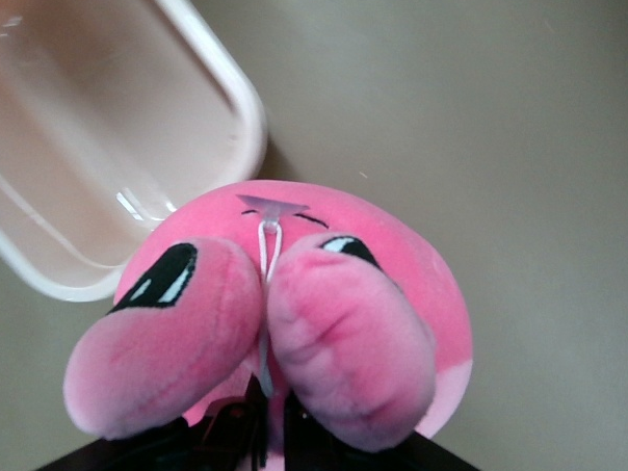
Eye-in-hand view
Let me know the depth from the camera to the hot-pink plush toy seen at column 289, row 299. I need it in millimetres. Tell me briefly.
About 108 mm from the camera.
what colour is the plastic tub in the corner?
white or off-white
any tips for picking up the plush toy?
it's soft and squishy, so grip it firmly enough that it doesn't slip but don't yank on the thin cord.
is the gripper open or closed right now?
it looks mostly closed, with its dark jaws close together at the bottom of the view.
